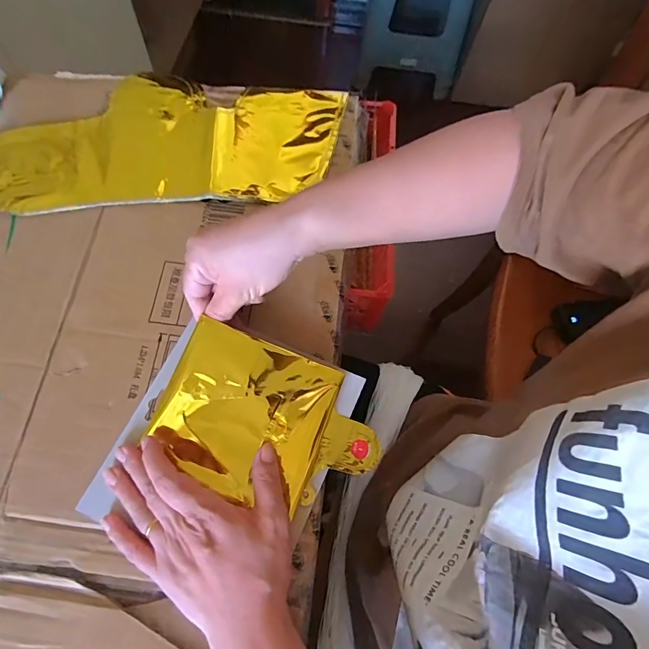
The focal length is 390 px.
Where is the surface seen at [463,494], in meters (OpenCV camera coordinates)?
(0.112, 0.140, 0.316)

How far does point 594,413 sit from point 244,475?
0.231 m

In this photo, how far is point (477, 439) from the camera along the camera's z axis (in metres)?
0.350

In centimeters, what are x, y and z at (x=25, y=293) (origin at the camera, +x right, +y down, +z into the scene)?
(-28.2, -2.8, 34.3)

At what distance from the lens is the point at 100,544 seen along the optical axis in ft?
0.870

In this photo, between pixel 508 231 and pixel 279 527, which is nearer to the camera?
pixel 279 527

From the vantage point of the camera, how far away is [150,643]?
0.241 meters

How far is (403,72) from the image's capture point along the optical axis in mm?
1718

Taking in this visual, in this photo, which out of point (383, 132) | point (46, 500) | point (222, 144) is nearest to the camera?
point (46, 500)

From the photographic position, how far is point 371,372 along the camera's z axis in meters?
0.639

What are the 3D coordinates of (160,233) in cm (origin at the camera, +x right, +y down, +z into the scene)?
(-16.4, -8.9, 38.1)

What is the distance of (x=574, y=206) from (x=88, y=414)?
38.7 centimetres

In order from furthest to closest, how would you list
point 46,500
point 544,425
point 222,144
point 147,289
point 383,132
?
point 383,132
point 222,144
point 147,289
point 46,500
point 544,425

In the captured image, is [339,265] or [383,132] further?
[383,132]

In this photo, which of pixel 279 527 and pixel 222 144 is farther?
pixel 222 144

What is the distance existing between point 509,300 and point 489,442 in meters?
0.453

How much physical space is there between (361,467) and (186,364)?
0.165 meters

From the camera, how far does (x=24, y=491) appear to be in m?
0.272

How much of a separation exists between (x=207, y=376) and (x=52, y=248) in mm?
219

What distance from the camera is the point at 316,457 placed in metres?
0.305

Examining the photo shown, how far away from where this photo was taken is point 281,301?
364 mm

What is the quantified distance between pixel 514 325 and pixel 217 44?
5.697ft

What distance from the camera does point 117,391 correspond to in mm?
313
